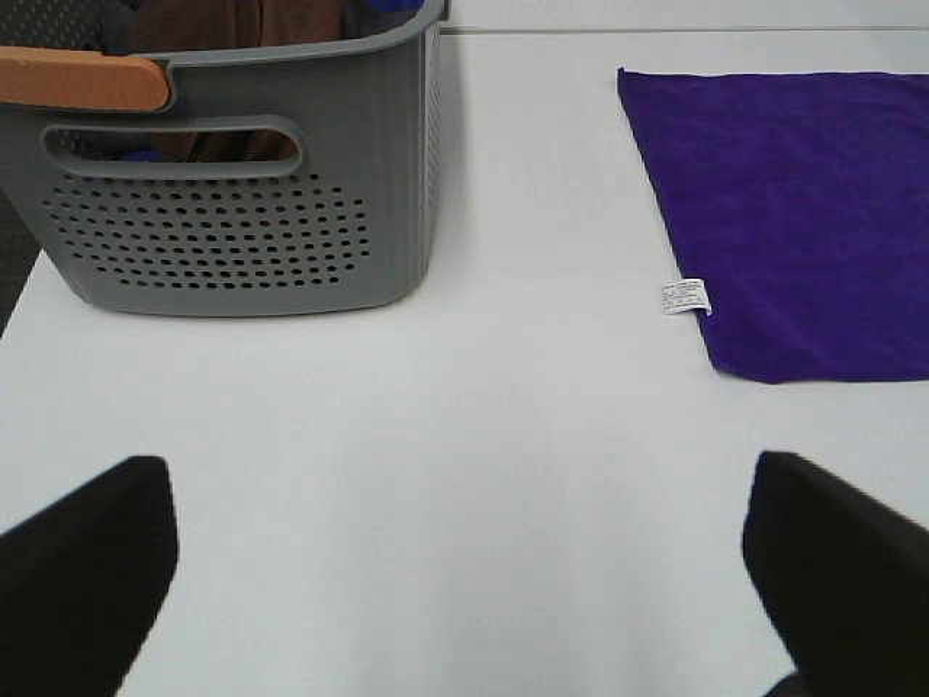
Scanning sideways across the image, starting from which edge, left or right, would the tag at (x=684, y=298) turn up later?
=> left
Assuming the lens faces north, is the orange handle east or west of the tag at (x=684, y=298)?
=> west
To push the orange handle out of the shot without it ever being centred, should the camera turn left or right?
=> right
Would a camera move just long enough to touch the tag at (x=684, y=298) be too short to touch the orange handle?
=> no
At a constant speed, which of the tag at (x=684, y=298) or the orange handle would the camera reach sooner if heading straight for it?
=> the orange handle
